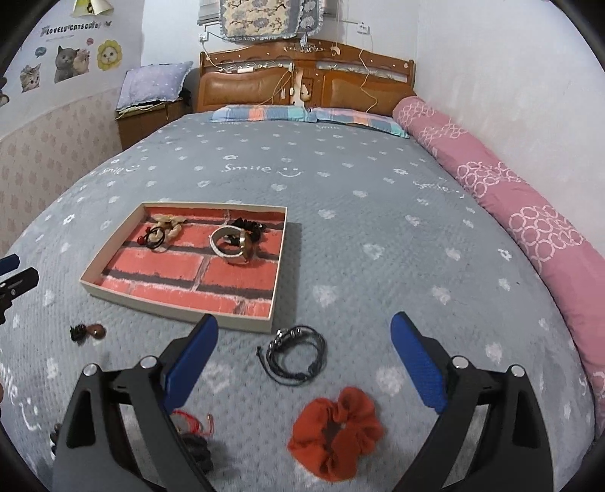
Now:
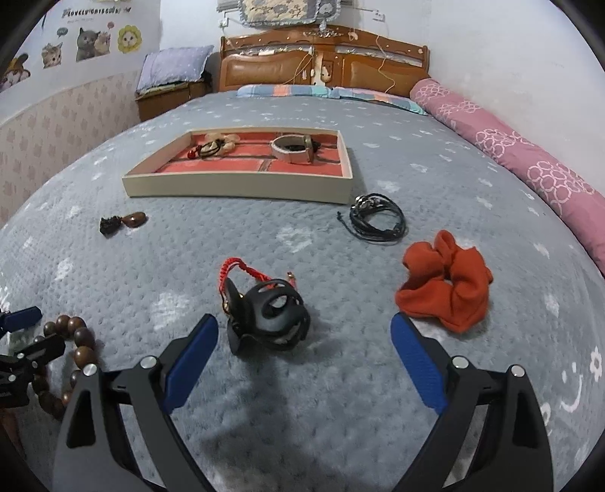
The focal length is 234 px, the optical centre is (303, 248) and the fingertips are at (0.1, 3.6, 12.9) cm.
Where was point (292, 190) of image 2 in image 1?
[217, 322]
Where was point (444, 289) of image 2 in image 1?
[319, 456]
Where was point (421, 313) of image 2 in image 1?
[303, 462]
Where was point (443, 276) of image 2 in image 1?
[326, 441]
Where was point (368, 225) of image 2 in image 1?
[283, 366]
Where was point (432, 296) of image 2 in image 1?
[312, 455]
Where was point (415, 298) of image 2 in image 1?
[300, 452]
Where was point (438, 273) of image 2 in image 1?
[321, 439]
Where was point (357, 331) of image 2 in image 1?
[253, 465]
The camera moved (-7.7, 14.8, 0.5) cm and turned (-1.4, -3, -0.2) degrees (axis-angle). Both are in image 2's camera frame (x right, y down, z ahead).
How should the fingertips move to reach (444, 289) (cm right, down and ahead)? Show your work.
Same point in image 1: (319, 456)
Lens distortion: too large to triangulate
Depth by eye ≈ 13.9 cm
Right of the camera ≈ 9.7 cm
Down from the camera ≈ 2.8 cm
From the fingertips = (right, down, depth) - fingertips = (9.7, 2.8, 13.9) - (0.1, 3.6, 12.9) = (9.6, -0.8, 1.0) cm
Between the fingers? no
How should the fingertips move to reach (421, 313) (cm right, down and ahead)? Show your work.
Same point in image 1: (303, 462)
Lens distortion: too large to triangulate
Depth by eye ≈ 14.7 cm
Right of the camera ≈ 8.4 cm
Down from the camera ≈ 4.6 cm
From the fingertips = (right, down, depth) - fingertips = (8.4, 4.6, 14.7) - (0.1, 3.6, 12.9) = (8.3, 1.0, 1.8) cm
Between the fingers? no
